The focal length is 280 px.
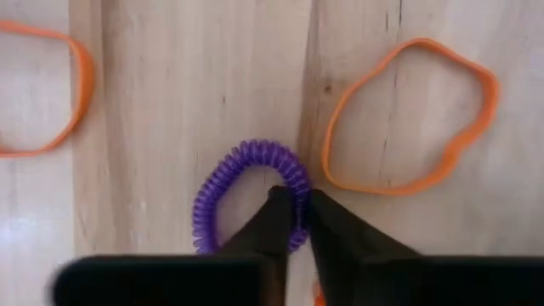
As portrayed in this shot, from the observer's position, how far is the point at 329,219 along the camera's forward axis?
7.8 cm

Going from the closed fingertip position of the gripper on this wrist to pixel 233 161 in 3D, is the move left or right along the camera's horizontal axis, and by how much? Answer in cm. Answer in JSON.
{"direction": "left", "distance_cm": 2.4}

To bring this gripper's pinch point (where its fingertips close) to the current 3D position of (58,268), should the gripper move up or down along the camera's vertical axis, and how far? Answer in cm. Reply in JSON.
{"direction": "down", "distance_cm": 3.0}

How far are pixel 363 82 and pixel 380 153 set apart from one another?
2.4cm

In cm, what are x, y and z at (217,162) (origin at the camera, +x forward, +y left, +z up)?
(10.1, 2.1, -0.3)

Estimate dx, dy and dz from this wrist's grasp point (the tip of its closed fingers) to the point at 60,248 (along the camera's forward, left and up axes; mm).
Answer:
(7, 102, -21)

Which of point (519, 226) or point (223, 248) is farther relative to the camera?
point (519, 226)

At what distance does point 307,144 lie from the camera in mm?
96

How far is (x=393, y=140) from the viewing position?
9.3cm

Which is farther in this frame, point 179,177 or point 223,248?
point 179,177

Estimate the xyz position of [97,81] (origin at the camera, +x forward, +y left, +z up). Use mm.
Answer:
(100, 65, 27)

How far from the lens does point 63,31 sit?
0.098m

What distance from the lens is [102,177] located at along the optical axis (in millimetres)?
108

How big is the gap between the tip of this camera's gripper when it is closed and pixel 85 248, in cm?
9.3

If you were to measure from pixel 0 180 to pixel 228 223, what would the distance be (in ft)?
0.321

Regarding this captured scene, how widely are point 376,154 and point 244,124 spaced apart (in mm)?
47

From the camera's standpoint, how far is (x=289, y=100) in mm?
94

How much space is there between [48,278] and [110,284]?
0.122 metres

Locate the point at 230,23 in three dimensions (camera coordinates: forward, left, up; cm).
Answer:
(9.1, 1.4, 4.4)

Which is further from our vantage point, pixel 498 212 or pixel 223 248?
pixel 498 212

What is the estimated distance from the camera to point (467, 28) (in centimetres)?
8.4

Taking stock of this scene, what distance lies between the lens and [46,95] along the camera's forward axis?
10.4 centimetres

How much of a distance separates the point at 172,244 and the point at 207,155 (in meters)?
0.040

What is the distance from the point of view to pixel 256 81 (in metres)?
0.094
